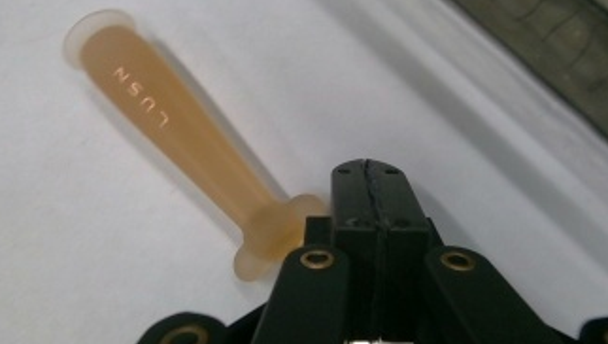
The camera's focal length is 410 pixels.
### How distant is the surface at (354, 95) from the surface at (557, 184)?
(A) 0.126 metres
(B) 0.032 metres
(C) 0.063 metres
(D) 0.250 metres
(C)

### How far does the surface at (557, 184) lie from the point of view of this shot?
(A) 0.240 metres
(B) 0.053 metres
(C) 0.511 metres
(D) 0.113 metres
(D)

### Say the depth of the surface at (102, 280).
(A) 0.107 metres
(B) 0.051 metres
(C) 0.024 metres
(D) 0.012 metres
(A)

